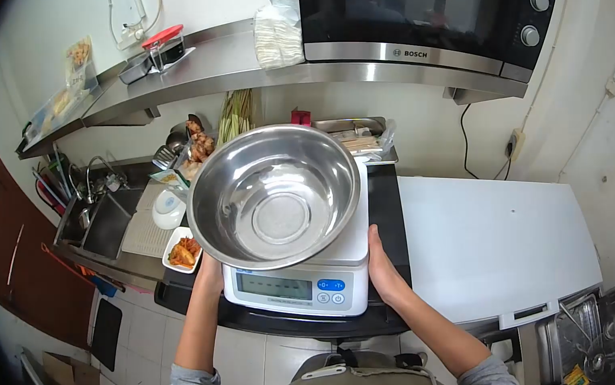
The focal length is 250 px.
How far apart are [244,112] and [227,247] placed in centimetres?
33.6

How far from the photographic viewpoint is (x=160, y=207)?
935 millimetres

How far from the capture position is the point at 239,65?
0.613m

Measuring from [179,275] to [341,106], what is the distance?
71.1 cm

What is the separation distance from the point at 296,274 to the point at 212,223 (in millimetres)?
147

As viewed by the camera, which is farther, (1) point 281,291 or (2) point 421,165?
(2) point 421,165

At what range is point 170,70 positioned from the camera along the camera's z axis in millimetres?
508

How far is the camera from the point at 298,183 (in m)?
0.421

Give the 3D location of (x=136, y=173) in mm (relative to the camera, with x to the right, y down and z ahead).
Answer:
(-943, -91, 1101)

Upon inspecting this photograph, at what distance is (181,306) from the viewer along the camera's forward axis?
0.420m

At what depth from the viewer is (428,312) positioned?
0.959 feet

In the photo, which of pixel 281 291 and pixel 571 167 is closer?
pixel 281 291

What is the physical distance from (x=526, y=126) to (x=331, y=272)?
1019 millimetres

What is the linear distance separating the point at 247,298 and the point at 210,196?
0.178m

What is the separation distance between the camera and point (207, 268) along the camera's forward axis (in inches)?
13.97

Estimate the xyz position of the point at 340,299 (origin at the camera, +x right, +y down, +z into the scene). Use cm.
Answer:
(4.7, 16.7, 35.6)

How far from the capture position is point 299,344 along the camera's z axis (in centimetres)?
124.4

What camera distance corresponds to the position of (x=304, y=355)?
122.8 centimetres

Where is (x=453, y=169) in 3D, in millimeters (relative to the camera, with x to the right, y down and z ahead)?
(651, -100, 961)

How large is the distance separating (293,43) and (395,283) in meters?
0.406
